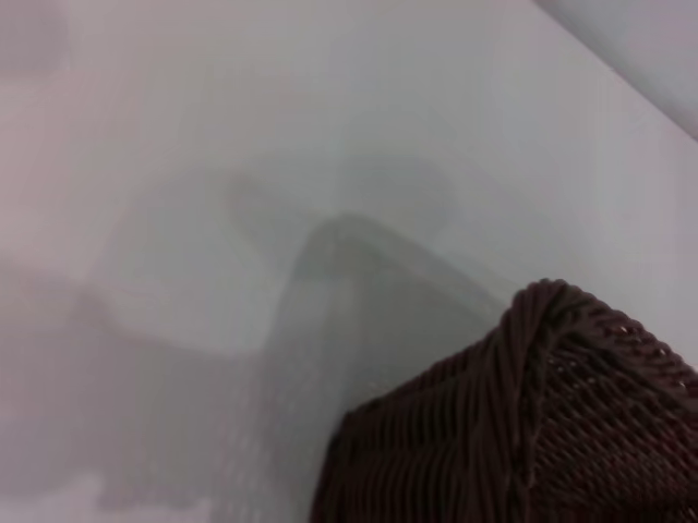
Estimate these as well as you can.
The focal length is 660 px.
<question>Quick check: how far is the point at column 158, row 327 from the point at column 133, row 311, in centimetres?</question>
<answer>1.0 cm</answer>
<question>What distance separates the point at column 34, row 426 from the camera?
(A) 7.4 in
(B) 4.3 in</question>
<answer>(A) 7.4 in</answer>
